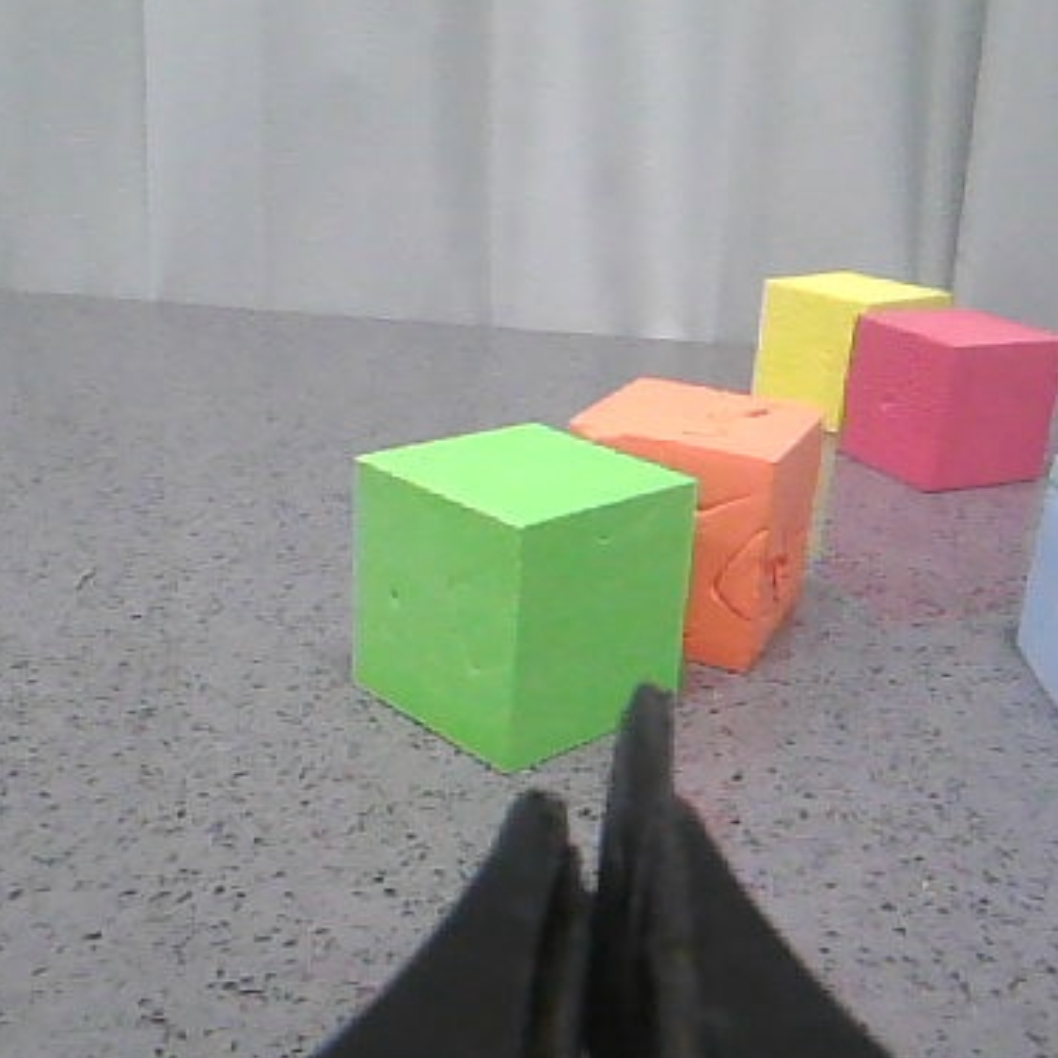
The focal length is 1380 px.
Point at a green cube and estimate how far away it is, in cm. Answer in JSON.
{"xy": [517, 551], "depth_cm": 30.0}
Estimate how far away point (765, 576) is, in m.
0.378
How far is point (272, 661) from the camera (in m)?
0.364
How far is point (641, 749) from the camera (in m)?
0.123
